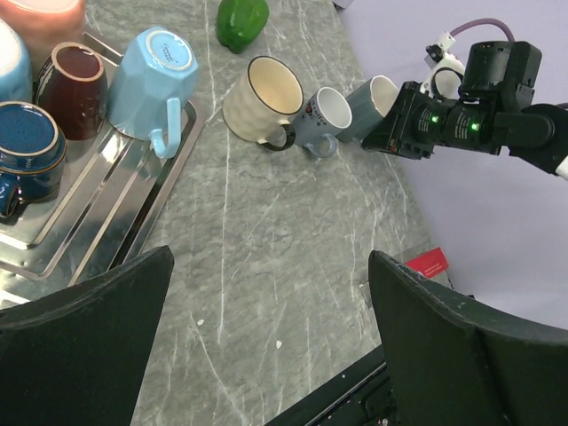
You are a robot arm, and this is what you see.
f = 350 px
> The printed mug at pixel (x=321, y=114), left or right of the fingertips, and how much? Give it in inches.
right by 2.2
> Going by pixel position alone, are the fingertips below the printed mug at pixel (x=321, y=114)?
yes
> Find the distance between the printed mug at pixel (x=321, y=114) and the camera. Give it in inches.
19.3
